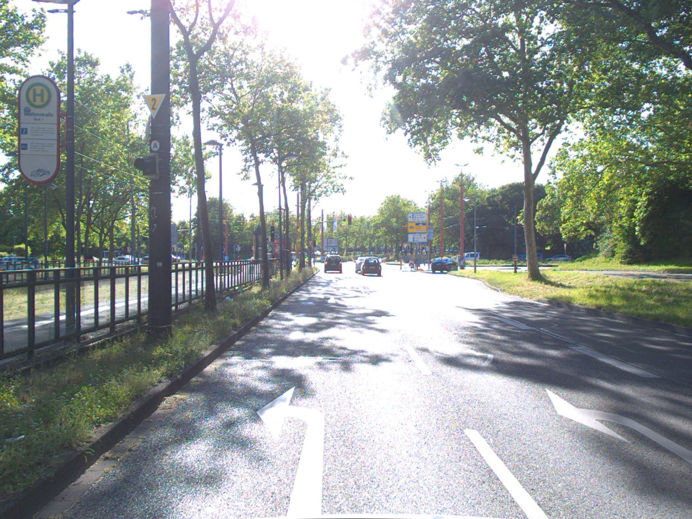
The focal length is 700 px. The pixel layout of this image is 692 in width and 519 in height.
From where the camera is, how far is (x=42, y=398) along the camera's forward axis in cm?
628

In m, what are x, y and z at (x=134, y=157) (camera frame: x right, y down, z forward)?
(-16.18, -7.43, 53.53)

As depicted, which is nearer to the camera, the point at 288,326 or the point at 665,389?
the point at 665,389

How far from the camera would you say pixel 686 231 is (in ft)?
136

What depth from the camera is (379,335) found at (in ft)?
45.6

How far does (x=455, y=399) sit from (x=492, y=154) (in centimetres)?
3313

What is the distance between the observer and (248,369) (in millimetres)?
9601

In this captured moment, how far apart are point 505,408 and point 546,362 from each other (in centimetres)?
335

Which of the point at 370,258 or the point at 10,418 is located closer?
the point at 10,418

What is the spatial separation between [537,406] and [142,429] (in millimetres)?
4009

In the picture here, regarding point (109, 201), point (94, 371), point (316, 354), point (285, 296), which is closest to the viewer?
point (94, 371)

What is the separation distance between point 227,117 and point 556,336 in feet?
63.6

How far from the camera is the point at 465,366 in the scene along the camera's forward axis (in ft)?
32.5

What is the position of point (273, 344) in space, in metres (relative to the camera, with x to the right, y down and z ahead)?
(-1.27, 1.43, 12.28)

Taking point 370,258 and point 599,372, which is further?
point 370,258

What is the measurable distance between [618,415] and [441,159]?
3413 centimetres

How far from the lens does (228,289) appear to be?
72.1 feet

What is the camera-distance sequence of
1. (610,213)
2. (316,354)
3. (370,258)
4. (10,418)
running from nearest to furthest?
1. (10,418)
2. (316,354)
3. (610,213)
4. (370,258)

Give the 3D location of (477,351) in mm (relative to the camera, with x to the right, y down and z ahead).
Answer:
(2141, 1426, 11355)

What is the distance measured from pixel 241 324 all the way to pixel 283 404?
21.4ft

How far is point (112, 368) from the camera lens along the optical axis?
26.9ft

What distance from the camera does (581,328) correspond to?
15.4 m

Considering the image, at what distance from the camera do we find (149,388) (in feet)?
23.4
